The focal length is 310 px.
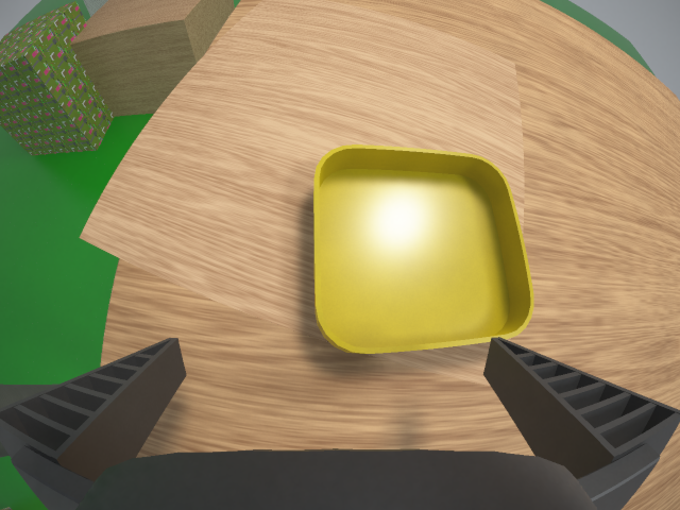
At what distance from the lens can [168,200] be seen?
0.496 feet

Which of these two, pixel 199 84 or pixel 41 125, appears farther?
pixel 41 125

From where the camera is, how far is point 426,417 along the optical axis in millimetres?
130

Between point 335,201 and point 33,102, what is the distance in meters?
1.437

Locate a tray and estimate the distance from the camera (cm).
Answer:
[415,251], 15.1 cm

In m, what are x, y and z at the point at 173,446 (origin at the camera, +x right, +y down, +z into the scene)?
(-0.079, 0.091, 0.113)

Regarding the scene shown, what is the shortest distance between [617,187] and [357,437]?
0.941ft

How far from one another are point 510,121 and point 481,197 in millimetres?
86

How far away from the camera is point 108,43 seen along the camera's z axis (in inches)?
28.36

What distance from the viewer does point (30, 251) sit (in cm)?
87.6

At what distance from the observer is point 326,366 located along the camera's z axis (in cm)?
13.4

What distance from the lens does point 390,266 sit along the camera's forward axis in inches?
5.82

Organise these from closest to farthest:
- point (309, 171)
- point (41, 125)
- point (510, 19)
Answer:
point (309, 171) < point (510, 19) < point (41, 125)

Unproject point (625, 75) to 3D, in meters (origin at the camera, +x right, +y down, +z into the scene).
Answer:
(0.462, -0.290, 0.290)

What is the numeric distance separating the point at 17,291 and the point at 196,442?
1.498 m

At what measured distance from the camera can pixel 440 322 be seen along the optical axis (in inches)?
5.56

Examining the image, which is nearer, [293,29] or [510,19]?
[293,29]

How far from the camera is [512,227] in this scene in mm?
145
